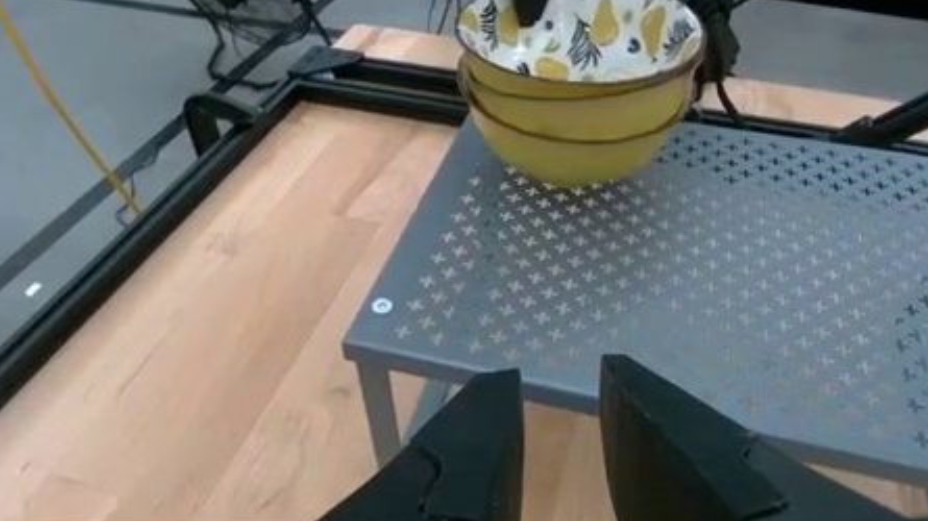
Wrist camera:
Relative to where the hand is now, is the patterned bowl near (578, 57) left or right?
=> right
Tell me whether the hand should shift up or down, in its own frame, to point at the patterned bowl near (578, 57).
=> up
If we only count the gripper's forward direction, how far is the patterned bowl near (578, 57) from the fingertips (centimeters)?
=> ~29.9 cm
